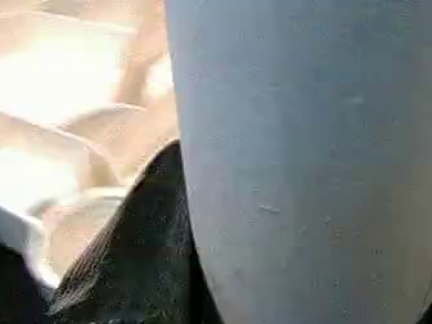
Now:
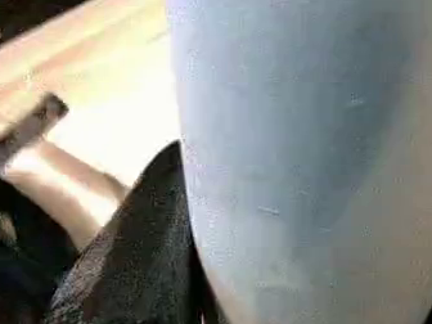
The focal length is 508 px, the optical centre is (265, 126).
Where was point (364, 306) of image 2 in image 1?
moved
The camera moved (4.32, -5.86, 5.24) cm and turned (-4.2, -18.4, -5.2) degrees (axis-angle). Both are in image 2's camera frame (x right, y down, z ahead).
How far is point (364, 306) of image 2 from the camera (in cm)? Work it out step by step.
Same point in image 1: it moved, so can't triangulate
Depth by eye ~ 6.6 cm
